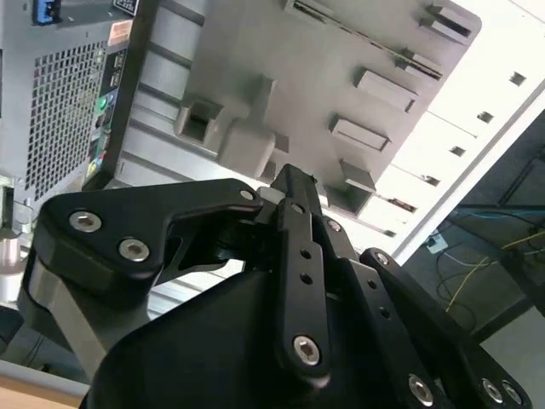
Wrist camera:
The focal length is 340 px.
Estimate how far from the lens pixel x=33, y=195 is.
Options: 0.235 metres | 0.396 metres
0.235 metres
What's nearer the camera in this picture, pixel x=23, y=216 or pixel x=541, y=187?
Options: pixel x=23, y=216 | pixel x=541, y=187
pixel x=23, y=216
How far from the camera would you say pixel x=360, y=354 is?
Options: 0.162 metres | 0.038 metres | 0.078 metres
0.078 metres
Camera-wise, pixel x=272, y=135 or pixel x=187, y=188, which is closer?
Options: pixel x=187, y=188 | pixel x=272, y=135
pixel x=187, y=188
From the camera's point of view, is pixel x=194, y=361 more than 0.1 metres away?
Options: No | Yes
No
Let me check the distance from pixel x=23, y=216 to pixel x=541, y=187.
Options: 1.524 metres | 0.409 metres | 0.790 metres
1.524 metres
